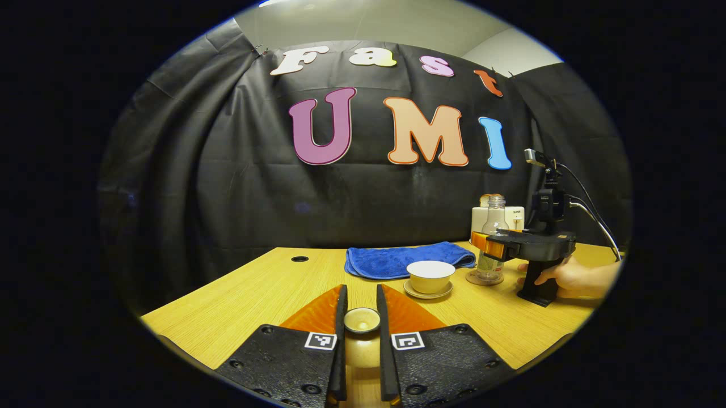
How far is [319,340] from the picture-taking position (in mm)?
64

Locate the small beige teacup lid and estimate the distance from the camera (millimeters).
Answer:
[362, 320], 104 millimeters

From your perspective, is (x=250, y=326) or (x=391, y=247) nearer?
(x=250, y=326)

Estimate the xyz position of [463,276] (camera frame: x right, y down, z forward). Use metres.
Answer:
(0.227, 0.174, 0.332)

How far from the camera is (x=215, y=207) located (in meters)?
0.56

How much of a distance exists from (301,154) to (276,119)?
22.9 cm

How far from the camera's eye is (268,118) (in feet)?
1.95

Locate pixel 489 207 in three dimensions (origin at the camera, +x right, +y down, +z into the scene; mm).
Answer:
(260, -1, 301)

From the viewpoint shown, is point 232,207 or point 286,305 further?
point 232,207

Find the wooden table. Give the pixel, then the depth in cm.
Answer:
[255, 294], 25.7 cm

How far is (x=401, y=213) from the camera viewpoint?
0.63 metres

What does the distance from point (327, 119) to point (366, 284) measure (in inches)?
24.53

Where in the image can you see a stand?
(548, 198)

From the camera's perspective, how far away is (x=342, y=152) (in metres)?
0.57

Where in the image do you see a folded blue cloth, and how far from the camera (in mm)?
(405, 259), 411 mm

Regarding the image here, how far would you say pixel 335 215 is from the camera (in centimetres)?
63.0

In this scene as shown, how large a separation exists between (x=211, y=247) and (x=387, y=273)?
0.71 meters

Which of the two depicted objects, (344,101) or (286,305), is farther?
(344,101)

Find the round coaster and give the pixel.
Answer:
(484, 279)

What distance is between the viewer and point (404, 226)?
0.64 meters

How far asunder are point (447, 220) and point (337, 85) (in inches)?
30.41

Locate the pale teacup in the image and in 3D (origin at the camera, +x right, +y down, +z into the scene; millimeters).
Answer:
(430,275), at (115, 127, 266)

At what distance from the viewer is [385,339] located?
72mm
